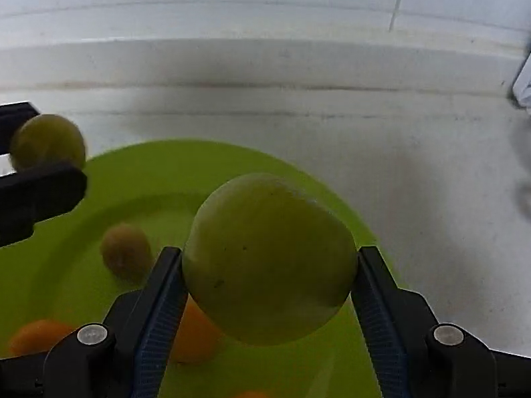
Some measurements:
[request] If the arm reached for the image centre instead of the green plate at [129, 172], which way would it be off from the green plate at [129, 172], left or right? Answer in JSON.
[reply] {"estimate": "right"}
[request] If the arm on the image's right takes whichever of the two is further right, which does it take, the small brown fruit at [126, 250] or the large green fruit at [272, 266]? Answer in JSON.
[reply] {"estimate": "the large green fruit"}
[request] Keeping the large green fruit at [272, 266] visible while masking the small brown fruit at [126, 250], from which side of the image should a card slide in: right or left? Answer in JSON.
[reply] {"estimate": "left"}
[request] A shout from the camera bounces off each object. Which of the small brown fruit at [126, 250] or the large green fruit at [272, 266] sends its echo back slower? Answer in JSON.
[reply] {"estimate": "the small brown fruit"}
